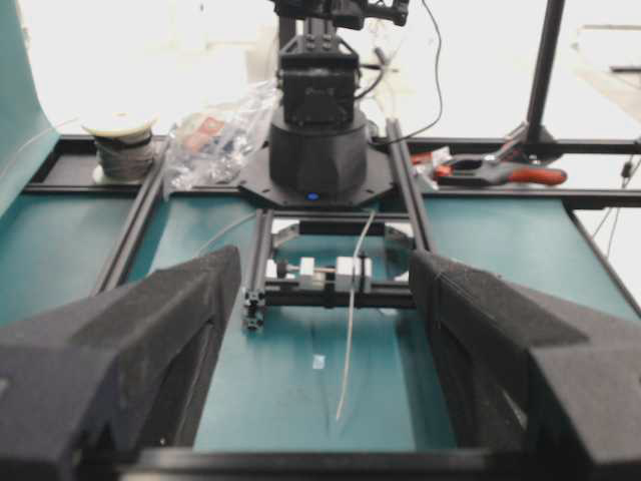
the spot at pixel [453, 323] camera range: 131 mm.
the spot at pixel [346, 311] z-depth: 616 mm.
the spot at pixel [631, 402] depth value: 88 mm.
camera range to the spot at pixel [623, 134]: 1013 mm.
